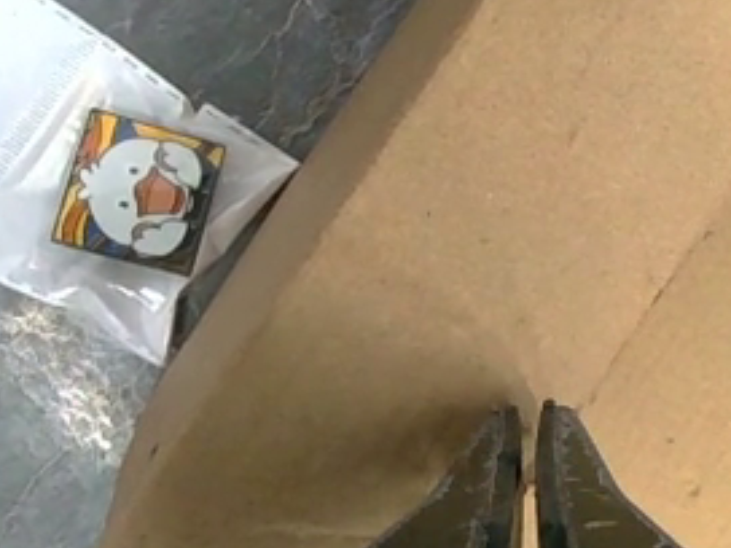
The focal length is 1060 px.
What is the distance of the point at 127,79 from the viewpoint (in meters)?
0.217

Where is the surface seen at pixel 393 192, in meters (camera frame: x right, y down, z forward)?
(0.004, -0.011, 0.140)

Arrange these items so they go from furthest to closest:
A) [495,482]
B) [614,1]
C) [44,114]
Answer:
[44,114] → [614,1] → [495,482]

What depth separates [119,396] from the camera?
0.225 m

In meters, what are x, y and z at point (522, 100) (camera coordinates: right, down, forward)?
(0.021, -0.023, 0.141)

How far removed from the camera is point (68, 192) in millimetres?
211

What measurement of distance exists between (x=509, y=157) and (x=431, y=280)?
0.065 feet

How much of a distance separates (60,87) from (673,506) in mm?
159

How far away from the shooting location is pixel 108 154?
212 millimetres

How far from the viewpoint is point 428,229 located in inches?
5.58

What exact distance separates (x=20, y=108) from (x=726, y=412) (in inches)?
6.47

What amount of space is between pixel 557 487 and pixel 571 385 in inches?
1.69

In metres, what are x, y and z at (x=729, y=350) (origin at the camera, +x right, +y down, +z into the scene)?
(0.085, 0.018, 0.237)

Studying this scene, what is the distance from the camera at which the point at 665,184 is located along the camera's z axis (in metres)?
0.147

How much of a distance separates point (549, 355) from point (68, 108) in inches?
4.52

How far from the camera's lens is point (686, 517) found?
23.9 cm

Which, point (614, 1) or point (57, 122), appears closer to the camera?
point (614, 1)

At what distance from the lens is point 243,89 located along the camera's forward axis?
0.221m

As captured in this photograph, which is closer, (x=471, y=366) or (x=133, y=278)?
(x=471, y=366)

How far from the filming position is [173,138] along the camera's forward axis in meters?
0.214

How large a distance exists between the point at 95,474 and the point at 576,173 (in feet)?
0.424

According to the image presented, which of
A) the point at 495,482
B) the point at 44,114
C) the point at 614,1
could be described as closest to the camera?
the point at 495,482

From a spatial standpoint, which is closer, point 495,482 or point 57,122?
point 495,482
